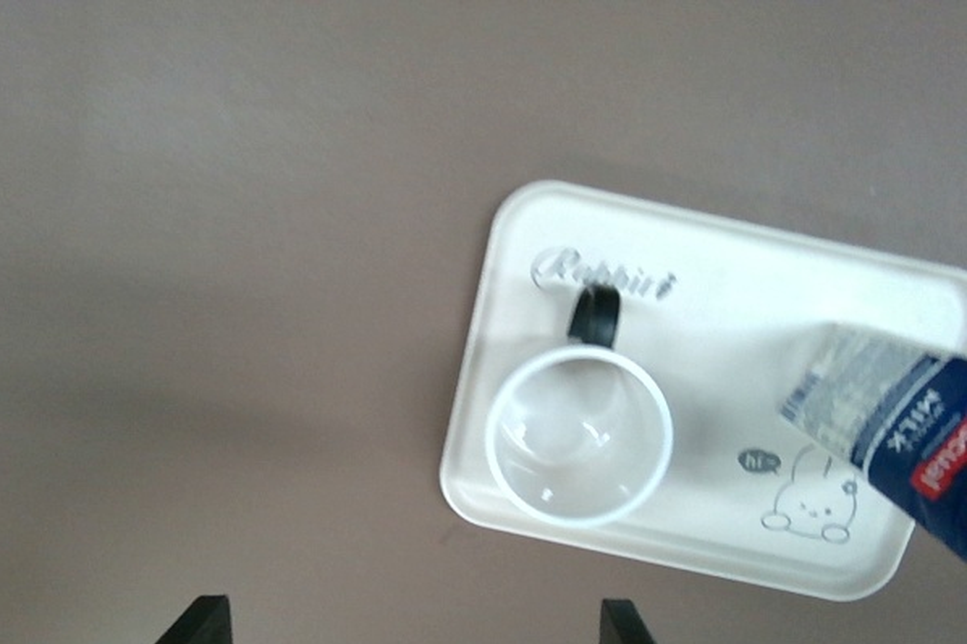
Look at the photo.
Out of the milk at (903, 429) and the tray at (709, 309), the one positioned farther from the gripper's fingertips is the tray.
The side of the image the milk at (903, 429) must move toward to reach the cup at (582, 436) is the left.
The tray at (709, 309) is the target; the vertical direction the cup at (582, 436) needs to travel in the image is up.
